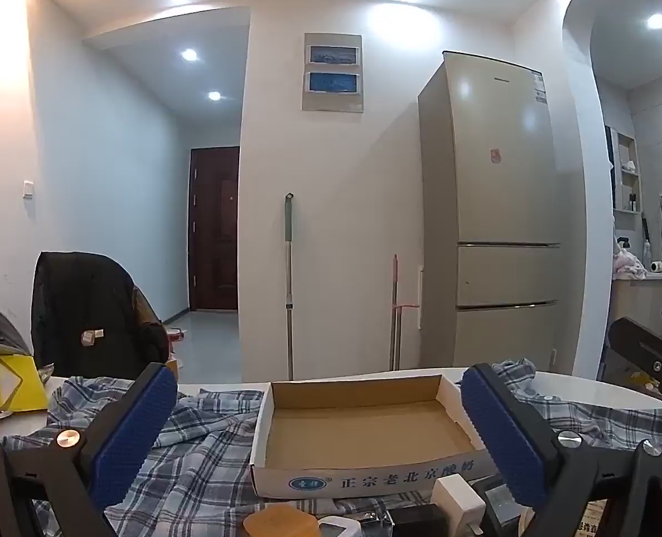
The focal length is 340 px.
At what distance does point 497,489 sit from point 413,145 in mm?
1724

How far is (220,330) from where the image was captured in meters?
3.543

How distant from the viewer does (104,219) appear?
7.443 feet

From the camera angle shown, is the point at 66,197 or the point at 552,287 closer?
the point at 552,287

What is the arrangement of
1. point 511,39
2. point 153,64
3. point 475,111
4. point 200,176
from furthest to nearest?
point 200,176, point 153,64, point 511,39, point 475,111

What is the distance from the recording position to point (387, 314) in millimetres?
1737

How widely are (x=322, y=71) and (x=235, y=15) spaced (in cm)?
77.6

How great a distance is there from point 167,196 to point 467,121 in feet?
11.110

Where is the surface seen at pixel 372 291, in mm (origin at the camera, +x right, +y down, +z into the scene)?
(209, 114, 1729)

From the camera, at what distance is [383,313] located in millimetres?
1737

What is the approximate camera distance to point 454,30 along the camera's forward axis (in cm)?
166.0

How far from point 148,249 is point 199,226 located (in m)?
1.182

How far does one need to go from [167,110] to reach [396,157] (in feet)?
9.835

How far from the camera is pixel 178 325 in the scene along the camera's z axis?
140.74 inches

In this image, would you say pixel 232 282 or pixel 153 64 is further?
pixel 232 282

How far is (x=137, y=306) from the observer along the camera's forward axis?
1.301 metres

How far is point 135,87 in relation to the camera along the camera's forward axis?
97.79 inches

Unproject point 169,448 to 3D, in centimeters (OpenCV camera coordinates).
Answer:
(-17.9, 20.2, 31.5)

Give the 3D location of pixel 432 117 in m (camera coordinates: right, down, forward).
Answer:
(0.480, -0.705, 1.449)

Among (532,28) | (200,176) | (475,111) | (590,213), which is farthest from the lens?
(200,176)

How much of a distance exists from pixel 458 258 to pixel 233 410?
106.9 centimetres

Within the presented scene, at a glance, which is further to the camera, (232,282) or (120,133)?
(232,282)

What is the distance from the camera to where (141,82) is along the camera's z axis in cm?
254.6
